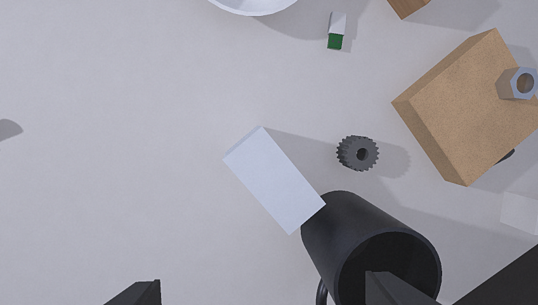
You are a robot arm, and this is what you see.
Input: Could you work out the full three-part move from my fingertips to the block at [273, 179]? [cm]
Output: right 0.8, up 2.7, forward 9.6
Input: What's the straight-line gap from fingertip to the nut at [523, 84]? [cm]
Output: 28.1
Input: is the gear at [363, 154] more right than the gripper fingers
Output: Yes.
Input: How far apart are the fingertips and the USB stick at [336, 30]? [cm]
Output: 21.5
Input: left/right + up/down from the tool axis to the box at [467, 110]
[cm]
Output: right 18.1, up 8.1
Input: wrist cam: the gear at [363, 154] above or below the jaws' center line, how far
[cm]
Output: up 4.2
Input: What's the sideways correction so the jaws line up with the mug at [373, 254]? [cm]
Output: right 10.5
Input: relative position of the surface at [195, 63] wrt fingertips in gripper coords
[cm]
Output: left 5.7, up 12.2, forward 13.7
